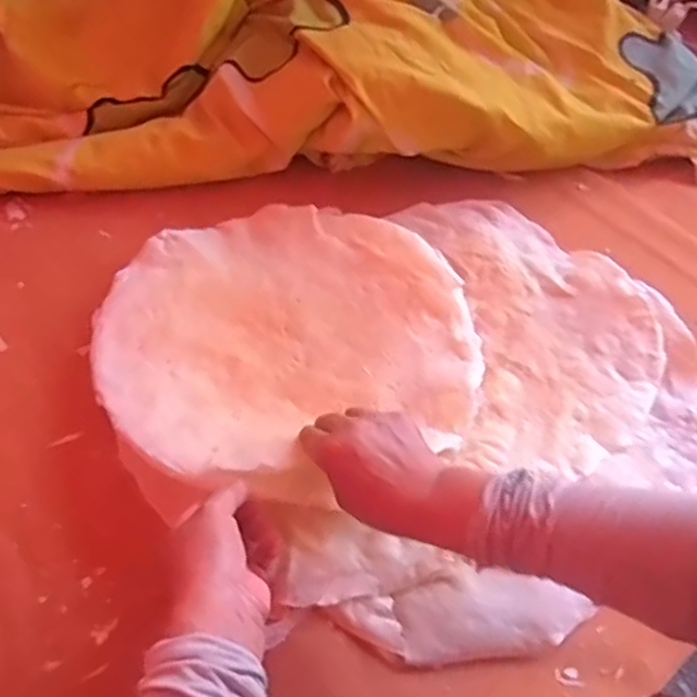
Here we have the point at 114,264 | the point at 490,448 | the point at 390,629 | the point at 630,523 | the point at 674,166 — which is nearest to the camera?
the point at 630,523

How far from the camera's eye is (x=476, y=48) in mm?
809

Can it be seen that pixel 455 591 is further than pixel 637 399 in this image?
No

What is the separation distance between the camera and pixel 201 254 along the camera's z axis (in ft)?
2.37

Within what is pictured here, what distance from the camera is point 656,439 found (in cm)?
65.6

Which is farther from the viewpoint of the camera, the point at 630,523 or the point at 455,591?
the point at 455,591

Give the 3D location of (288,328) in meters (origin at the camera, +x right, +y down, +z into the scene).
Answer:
(-0.060, -0.020, 0.680)

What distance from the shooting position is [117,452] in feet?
2.00

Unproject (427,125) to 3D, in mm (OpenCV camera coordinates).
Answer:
(84, -240, 759)

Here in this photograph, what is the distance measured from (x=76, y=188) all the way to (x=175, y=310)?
0.715 ft

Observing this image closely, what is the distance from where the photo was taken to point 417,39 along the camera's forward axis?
0.78m

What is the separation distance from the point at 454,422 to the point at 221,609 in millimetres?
280

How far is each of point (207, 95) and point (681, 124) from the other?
1.908 feet

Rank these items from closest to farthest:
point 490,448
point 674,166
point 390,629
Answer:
point 390,629, point 490,448, point 674,166

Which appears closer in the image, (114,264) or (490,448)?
(490,448)

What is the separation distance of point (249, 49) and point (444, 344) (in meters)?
0.43

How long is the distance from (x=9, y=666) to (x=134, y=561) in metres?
0.11

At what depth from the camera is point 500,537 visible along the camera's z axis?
17.46 inches

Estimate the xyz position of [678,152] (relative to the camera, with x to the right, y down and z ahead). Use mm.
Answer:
(411, -246, 900)

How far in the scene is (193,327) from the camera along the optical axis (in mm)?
664

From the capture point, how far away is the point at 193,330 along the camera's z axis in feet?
2.17

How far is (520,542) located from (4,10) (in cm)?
81.3

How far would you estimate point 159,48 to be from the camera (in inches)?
31.82
